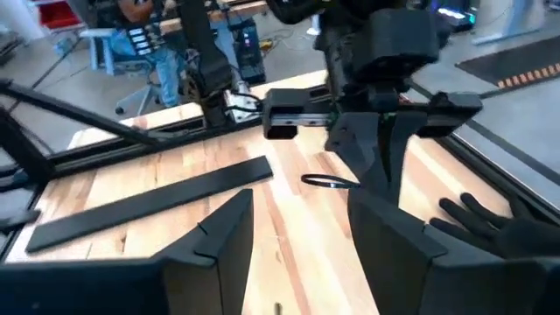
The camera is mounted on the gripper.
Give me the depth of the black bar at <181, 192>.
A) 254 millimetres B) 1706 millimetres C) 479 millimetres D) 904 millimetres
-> C
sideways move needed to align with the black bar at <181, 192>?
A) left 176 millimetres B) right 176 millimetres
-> A
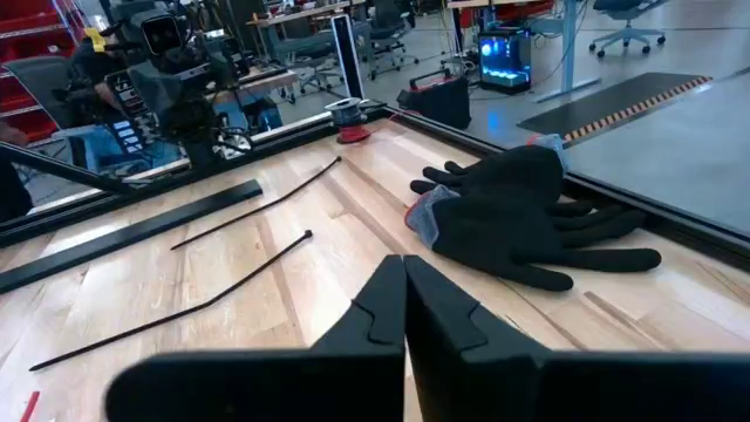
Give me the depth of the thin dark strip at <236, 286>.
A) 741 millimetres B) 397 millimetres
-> B
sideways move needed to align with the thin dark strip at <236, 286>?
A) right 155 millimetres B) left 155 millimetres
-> B
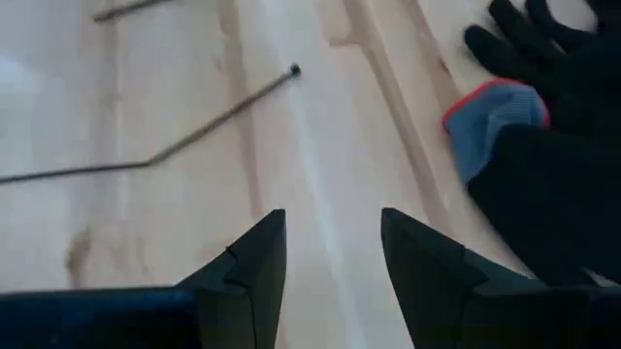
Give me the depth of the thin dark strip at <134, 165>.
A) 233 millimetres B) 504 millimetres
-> A
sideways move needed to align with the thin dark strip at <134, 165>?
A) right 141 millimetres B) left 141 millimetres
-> B
